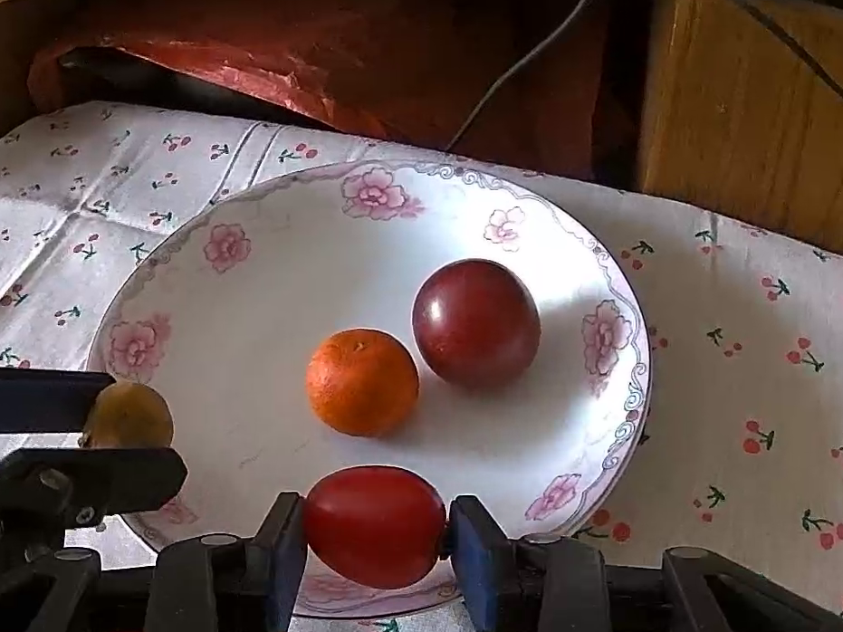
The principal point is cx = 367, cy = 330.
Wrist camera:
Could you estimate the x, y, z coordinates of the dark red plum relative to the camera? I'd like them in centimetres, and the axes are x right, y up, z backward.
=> (2.9, 0.7, -20.2)
